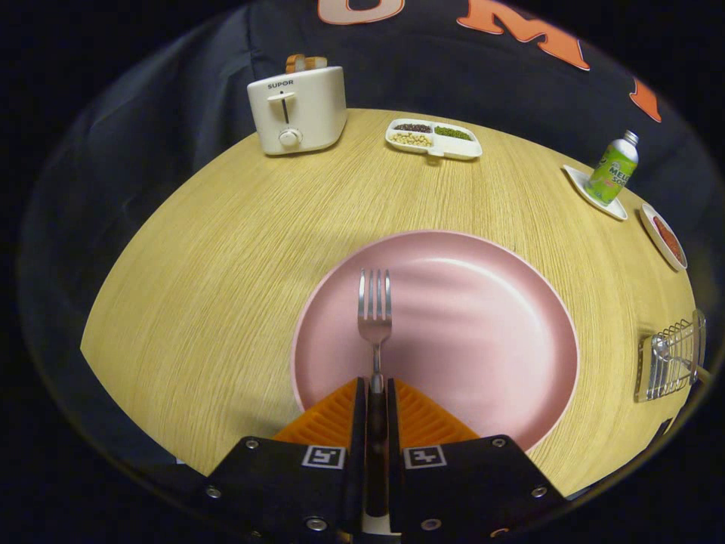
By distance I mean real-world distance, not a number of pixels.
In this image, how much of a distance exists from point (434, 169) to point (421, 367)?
297mm

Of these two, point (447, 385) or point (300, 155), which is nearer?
point (447, 385)

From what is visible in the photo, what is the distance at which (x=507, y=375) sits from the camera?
5.85 inches

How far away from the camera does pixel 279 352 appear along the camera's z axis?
0.577ft

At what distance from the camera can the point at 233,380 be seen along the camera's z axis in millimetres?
162

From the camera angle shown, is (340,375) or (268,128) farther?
(268,128)

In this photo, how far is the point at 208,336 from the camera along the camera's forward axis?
184 mm

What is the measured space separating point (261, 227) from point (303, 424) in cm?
23.6

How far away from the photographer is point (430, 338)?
17.2 centimetres

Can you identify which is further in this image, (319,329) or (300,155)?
(300,155)

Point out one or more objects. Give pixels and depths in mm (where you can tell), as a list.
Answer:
- fork (375, 317)
- pink plate (477, 317): 178 mm
- round wooden counter (205, 249): 246 mm
- white coaster (580, 183)

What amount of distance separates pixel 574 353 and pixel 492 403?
0.257ft

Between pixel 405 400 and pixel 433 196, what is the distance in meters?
0.25

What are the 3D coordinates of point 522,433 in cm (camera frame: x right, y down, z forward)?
(11.3, 13.2, 11.0)

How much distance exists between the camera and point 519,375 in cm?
14.6

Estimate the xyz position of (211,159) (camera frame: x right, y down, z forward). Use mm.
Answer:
(-553, -474, 686)

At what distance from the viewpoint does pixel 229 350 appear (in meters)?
0.18

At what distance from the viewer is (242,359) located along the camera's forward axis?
0.17m
